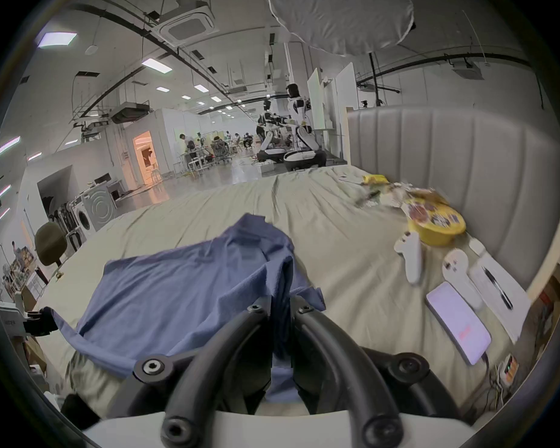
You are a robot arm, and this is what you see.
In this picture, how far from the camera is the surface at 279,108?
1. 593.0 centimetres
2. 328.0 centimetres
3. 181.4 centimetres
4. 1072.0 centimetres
1. 593.0 centimetres
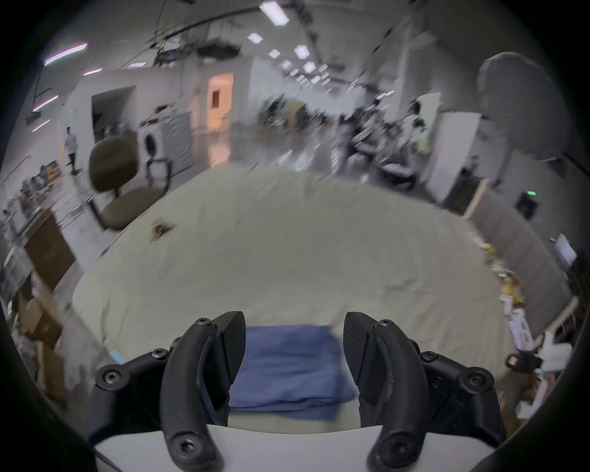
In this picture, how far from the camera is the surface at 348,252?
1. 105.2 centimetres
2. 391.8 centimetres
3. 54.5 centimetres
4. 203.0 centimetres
3. 54.5 centimetres
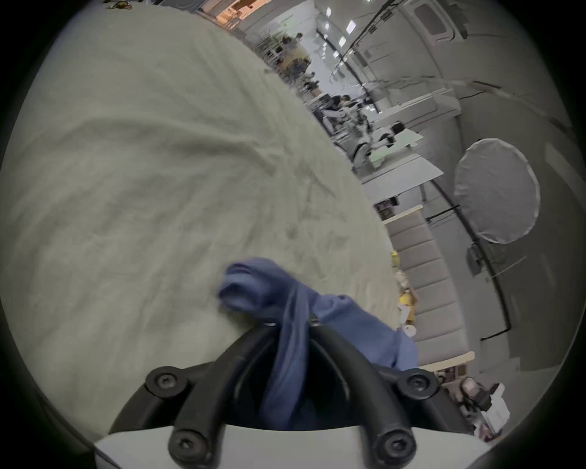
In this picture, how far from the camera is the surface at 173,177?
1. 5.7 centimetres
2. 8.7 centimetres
2. 8.7 centimetres
